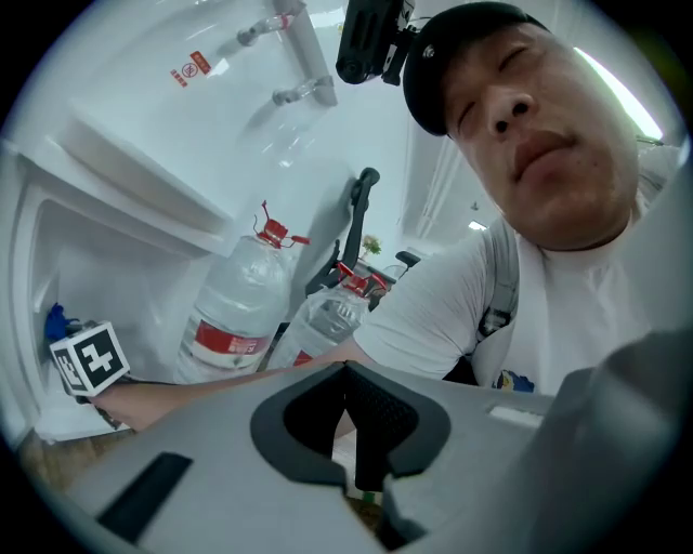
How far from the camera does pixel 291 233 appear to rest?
74.1 cm

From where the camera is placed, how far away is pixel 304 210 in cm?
73.9

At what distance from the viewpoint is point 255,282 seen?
1.056 feet

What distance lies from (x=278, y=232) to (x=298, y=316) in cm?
24.7

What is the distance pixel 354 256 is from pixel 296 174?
1.432 ft

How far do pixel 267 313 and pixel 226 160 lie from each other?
315 mm

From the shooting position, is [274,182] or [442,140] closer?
[274,182]

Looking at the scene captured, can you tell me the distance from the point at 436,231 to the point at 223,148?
430.9cm

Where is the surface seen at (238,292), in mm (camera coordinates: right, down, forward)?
(-221, 31, 298)

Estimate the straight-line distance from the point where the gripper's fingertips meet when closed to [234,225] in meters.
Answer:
0.239

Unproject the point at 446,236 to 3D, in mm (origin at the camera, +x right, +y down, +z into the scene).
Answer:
(2457, -1011, 3600)

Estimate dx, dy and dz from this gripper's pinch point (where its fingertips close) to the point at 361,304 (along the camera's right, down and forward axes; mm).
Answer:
(35, 29, 374)

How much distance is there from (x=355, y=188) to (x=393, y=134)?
80.5 centimetres

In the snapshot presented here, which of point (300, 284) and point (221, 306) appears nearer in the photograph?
point (221, 306)

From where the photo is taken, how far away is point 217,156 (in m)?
0.149

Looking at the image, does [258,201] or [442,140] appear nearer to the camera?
[258,201]

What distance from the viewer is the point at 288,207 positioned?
64.5 centimetres

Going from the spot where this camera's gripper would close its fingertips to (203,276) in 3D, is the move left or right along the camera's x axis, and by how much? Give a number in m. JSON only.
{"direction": "left", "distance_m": 0.246}

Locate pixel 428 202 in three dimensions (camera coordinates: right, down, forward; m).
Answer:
(1.562, -1.434, 2.789)

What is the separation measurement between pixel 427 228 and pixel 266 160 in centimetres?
409.3

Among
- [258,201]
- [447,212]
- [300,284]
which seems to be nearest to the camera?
[258,201]

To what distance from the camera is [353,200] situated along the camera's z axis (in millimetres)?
927

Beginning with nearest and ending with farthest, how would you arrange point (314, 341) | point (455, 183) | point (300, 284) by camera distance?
point (314, 341) → point (300, 284) → point (455, 183)

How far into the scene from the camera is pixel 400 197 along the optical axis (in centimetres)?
223.3

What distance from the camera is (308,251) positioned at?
0.924 meters

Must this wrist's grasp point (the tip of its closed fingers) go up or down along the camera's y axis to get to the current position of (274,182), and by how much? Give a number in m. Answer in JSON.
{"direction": "up", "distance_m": 0.212}

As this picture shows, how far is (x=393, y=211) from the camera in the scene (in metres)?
2.242
